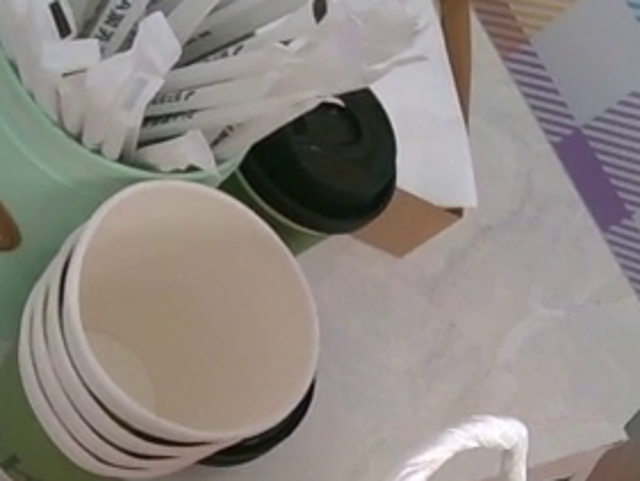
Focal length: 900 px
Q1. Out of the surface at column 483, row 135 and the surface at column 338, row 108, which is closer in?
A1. The surface at column 338, row 108.

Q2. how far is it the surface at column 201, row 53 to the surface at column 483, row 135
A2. 38 cm.

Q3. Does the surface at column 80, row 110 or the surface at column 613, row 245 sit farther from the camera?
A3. The surface at column 613, row 245.

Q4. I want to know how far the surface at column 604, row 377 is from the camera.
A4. 64 cm.

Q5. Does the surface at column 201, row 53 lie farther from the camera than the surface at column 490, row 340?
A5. No.

